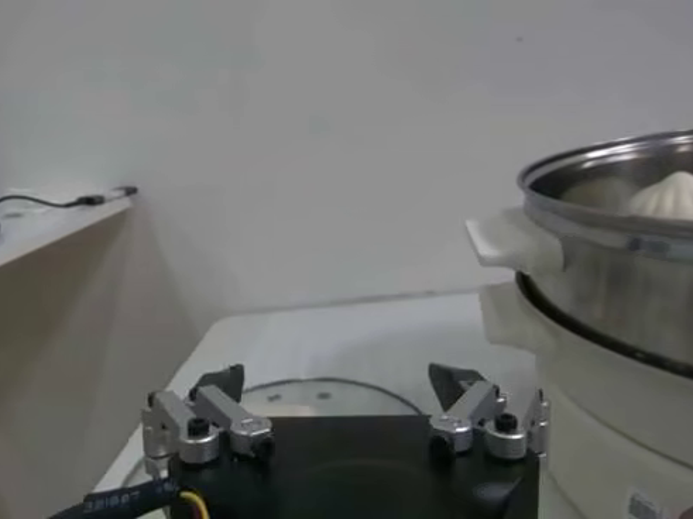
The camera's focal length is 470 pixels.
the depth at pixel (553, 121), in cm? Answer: 60.1 cm from the camera.
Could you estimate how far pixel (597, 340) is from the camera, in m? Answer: It's 0.256 m away.
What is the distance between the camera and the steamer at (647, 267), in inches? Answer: 8.8 in from the camera.
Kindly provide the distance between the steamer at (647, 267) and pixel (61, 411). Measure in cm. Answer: About 96.0 cm apart.
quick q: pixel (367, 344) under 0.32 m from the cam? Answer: no
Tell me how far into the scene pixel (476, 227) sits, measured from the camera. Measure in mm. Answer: I'd estimate 330 mm.
